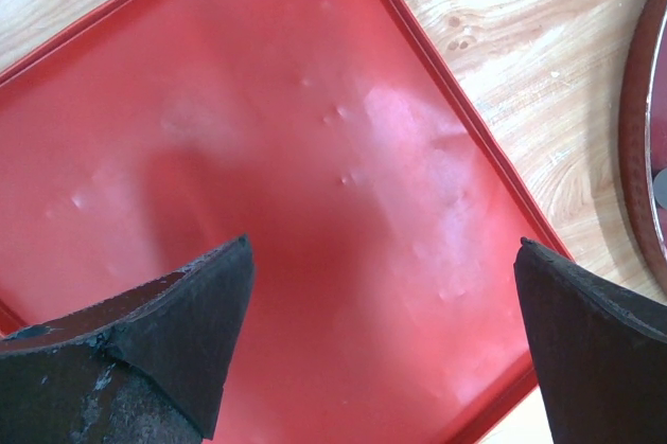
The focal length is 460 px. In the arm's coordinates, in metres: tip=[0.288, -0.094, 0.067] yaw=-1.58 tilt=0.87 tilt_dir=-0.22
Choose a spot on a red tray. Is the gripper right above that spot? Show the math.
Red tray: pixel (243, 104)
Where the gripper would land: (352, 226)
Gap right in the picture ≈ -0.046 m
Gap up in the picture ≈ 0.052 m
Picture right, in the arm's axes = (cos(yaw), sin(yaw)) = (cos(-1.58), sin(-1.58)) = (-0.009, -1.000)
Picture up, in the arm's axes = (-sin(yaw), cos(yaw)) = (1.000, -0.009)
Move = gap right * picture right + gap up * picture up = -0.046 * (-0.009, -1.000) + 0.052 * (1.000, -0.009) = (0.052, 0.046) m
New position = tip + move = (0.288, -0.094) + (0.052, 0.046) = (0.340, -0.048) m
Distance to move = sqrt(0.052^2 + 0.046^2) = 0.069 m
Lined up (within 0.02 m)? 0.069 >= 0.02, so no
